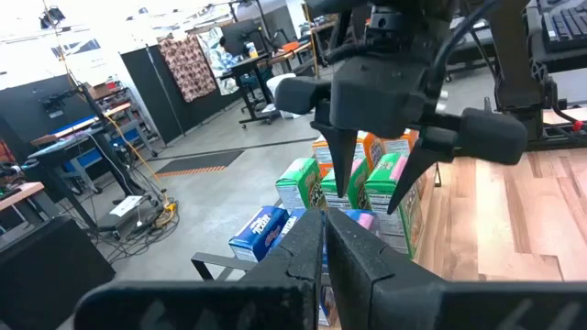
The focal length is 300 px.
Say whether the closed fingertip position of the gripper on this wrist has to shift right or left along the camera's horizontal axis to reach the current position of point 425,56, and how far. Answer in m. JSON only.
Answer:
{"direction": "right", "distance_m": 0.078}

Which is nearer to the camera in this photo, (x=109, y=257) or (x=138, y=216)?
(x=109, y=257)

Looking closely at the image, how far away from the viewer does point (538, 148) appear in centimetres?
57.5

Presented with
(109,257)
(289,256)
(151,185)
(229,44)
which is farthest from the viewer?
(229,44)

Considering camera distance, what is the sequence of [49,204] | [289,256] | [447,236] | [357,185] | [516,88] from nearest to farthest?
[289,256], [357,185], [447,236], [516,88], [49,204]

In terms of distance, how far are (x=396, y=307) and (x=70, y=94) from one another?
3.54m

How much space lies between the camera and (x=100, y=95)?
4.76 m

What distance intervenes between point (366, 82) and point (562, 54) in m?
0.97

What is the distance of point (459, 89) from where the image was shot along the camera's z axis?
10.791 ft

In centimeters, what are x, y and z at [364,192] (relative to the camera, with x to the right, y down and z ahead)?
(9.8, 3.6, 42.7)

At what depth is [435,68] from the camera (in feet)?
0.66

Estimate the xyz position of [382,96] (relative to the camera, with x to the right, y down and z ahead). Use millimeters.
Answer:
(49, -40, 168)

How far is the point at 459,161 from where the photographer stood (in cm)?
63.2

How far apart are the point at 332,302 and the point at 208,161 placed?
3.87 m

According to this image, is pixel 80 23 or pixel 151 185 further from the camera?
pixel 80 23

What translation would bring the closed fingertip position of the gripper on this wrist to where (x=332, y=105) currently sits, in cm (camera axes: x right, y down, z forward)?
(1.3, -5.8, 7.7)

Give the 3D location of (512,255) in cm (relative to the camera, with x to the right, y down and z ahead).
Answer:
(29.5, 11.9, 40.1)

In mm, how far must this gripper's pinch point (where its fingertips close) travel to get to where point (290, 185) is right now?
332

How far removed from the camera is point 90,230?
9.253 feet

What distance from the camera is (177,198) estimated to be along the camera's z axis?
3.29 meters

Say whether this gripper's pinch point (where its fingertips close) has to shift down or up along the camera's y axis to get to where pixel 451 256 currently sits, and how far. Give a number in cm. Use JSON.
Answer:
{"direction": "down", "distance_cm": 11.1}

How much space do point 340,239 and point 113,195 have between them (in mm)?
4270

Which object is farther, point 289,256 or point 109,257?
point 109,257

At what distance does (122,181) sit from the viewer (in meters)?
3.14

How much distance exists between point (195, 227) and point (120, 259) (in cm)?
68.0

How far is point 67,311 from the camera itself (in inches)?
78.83

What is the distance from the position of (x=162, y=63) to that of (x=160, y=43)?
342mm
